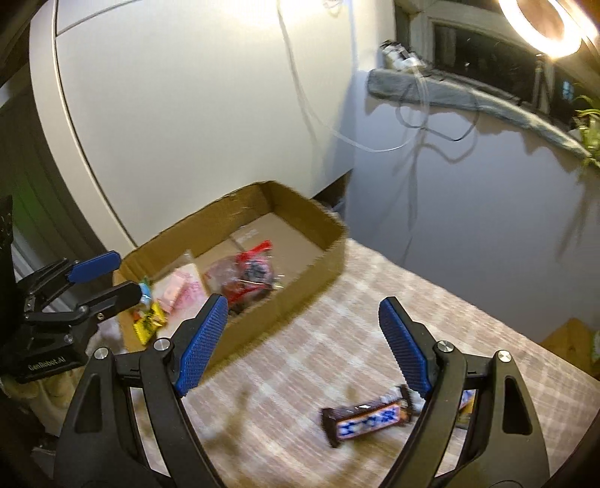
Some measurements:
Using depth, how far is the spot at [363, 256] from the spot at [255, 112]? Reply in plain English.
30.4 cm or so.
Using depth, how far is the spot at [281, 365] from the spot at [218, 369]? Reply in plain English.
6.7 cm or so.
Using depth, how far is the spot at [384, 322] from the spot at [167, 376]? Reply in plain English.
9.8 cm or so.
